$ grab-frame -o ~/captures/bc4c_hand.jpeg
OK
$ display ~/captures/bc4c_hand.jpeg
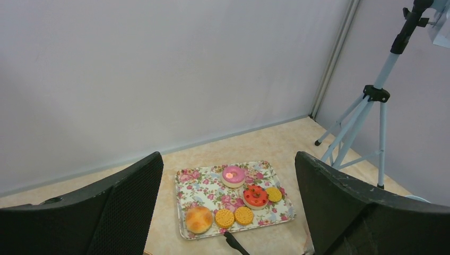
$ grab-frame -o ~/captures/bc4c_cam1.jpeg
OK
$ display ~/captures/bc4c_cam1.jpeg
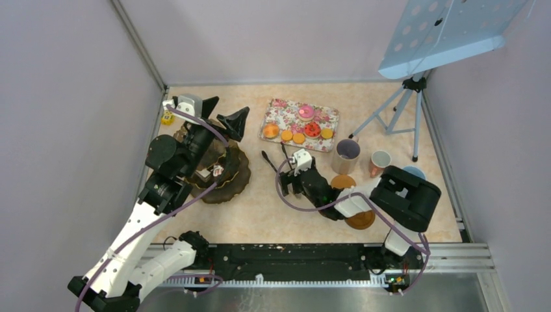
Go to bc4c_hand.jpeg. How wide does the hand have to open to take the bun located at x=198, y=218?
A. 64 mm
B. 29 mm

A

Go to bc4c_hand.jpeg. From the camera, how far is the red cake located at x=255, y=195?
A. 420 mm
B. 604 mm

B

